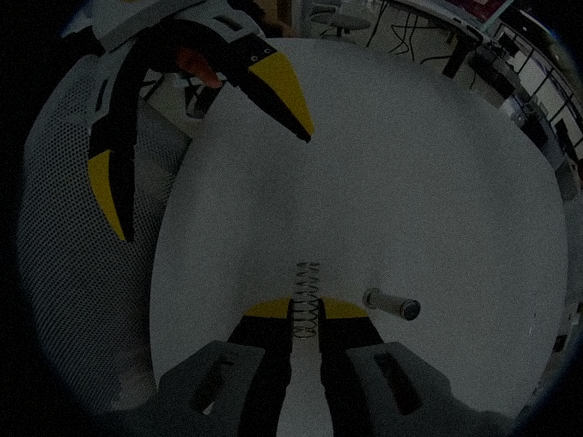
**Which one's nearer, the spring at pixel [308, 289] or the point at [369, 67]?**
spring at pixel [308, 289]

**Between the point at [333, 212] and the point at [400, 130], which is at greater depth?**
point at [400, 130]

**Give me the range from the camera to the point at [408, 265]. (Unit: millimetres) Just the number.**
138

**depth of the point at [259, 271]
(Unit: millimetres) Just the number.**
138

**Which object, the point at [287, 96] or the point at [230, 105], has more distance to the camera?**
point at [230, 105]

